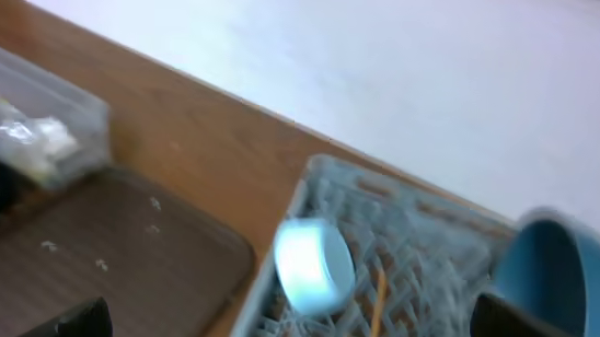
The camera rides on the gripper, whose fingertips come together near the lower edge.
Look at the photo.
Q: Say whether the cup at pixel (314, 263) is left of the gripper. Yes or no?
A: No.
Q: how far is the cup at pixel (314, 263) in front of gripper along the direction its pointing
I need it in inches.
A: Around 9.5in.
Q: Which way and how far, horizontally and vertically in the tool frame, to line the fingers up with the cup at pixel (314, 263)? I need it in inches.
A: 0.9in right / 6.0in down.
